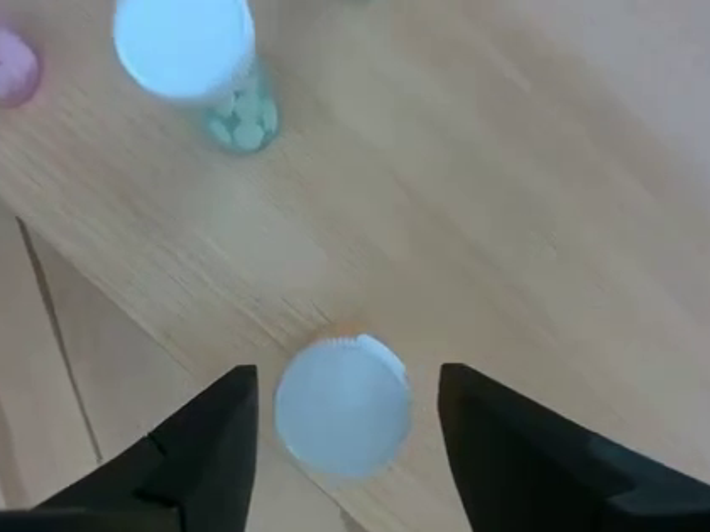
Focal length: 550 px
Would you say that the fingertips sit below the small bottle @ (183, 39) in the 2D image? Yes.
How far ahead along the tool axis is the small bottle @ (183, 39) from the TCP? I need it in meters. 0.017 m.
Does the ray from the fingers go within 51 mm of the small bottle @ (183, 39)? No.
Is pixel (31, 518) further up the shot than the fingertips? No.
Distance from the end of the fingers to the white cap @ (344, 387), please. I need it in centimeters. 0.8 cm.
